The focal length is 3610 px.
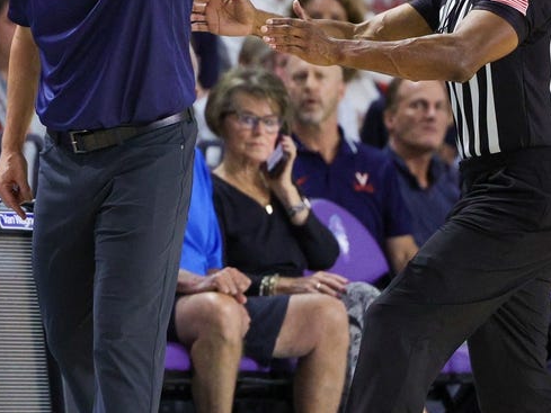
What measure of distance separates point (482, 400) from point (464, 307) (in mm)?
544

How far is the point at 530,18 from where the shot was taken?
397 inches

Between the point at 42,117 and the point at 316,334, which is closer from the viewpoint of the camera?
the point at 42,117

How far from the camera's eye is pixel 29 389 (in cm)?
1156

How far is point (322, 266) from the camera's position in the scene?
14.8 m

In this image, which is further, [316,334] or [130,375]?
[316,334]

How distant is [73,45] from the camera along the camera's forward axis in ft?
33.1

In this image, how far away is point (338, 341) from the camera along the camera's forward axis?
14.0 m

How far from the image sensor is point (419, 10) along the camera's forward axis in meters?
11.1

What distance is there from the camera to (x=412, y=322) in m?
10.2

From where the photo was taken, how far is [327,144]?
16.3m

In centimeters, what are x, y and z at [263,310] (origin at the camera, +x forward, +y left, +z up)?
(1399, 5, -40)

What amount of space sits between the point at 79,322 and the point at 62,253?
0.24m

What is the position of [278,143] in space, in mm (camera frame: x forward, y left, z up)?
(14890, -14, 260)

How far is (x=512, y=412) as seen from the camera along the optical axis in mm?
10653

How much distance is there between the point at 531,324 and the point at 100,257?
1400 mm

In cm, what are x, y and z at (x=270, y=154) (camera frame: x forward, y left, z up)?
(1479, 2, 21)

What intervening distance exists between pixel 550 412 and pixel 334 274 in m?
4.47

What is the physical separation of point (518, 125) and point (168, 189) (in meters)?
1.02

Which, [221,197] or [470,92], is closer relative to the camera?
[470,92]

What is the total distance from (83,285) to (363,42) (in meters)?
1.11
